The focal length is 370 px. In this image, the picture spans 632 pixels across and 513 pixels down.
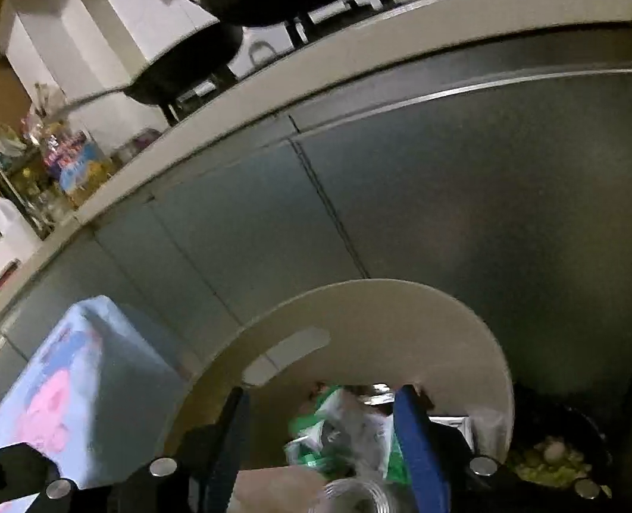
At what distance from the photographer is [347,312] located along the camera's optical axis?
25.9 cm

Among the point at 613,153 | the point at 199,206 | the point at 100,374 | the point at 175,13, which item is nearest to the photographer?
the point at 613,153

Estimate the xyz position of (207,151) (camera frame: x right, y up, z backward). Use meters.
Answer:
(-0.147, 0.146, -0.474)

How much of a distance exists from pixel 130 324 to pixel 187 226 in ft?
0.744

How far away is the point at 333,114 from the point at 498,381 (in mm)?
293

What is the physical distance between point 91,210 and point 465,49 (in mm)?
847

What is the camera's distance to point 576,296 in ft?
1.056

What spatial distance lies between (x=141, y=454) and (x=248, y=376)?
4.20 inches

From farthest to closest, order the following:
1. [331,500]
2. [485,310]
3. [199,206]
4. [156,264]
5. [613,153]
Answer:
[156,264] → [199,206] → [485,310] → [613,153] → [331,500]

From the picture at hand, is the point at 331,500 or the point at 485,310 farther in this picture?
the point at 485,310

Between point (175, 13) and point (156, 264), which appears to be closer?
point (156, 264)

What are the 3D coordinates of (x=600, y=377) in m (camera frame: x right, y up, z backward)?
(0.380, -0.144, -0.358)

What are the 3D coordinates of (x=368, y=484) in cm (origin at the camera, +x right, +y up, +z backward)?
(2.4, -10.2, -14.1)

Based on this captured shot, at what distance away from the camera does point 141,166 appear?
0.552m

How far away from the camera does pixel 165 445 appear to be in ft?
0.660

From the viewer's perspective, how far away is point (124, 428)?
0.238 m

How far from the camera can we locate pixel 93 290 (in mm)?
871

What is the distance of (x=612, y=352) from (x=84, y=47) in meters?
1.668

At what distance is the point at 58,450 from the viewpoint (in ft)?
0.681

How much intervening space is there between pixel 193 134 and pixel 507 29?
1.257ft

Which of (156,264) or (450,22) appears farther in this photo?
(156,264)

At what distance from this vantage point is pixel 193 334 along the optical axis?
3.191 feet

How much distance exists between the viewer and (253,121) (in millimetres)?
403
